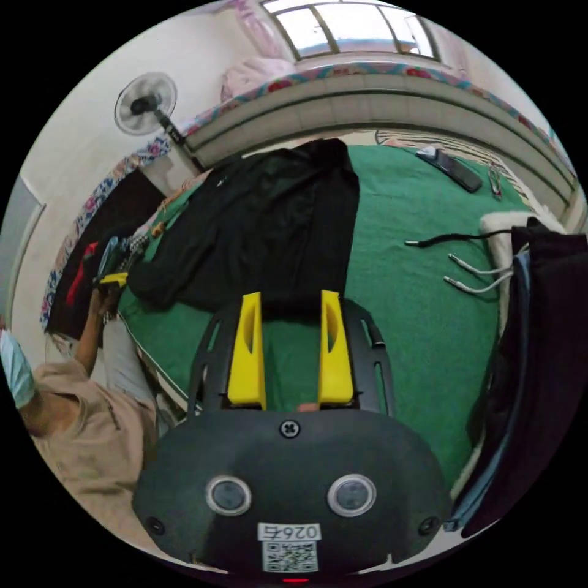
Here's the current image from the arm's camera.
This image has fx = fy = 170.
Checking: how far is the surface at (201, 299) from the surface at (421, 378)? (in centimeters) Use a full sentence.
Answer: As the crow flies, the surface at (201, 299) to the surface at (421, 378) is 45.6 cm.
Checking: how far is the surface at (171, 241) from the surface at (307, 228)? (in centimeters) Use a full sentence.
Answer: As the crow flies, the surface at (171, 241) to the surface at (307, 228) is 59.3 cm.
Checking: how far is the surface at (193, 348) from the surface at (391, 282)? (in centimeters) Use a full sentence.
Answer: As the crow flies, the surface at (193, 348) to the surface at (391, 282) is 40.7 cm.
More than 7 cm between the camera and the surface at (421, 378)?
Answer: yep
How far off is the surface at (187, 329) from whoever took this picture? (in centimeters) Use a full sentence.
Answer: The distance from the camera to the surface at (187, 329) is 35.9 cm.
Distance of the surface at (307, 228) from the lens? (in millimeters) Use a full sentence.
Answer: The surface at (307, 228) is at a depth of 346 mm.
